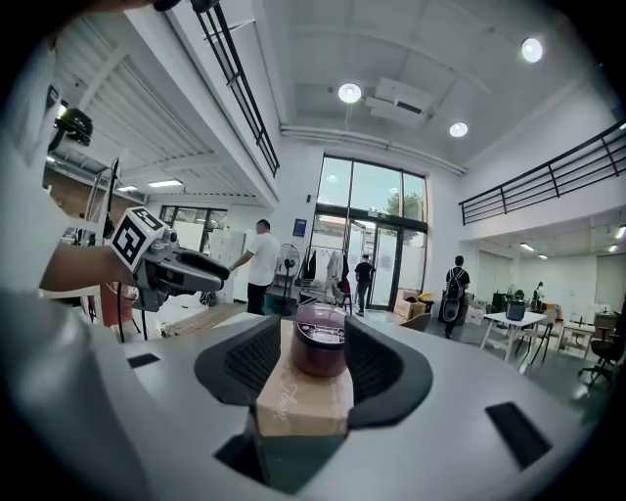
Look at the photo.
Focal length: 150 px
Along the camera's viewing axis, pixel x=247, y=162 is 205 cm out.
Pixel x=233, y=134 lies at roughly 149 cm from the camera.
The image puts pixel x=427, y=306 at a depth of 314 cm.
